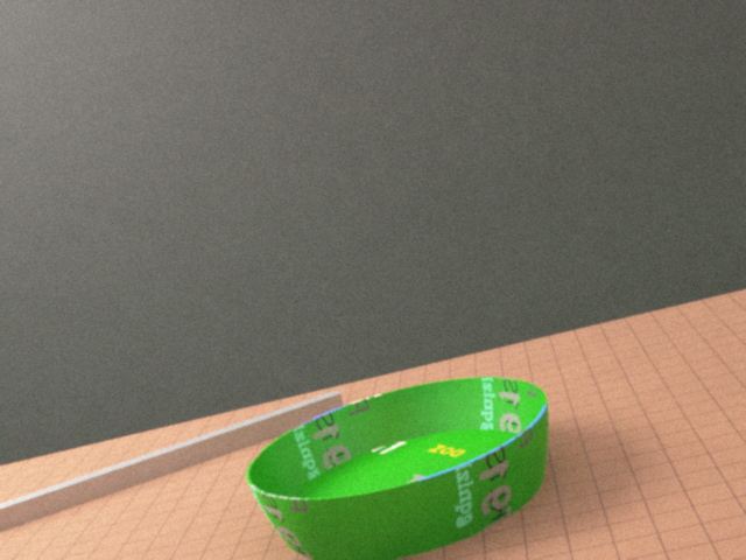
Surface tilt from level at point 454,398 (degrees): 78
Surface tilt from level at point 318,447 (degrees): 75
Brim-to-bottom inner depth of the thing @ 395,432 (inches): 0.8
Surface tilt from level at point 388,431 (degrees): 73
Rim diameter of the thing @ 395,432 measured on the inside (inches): 4.7
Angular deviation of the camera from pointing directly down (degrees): 80
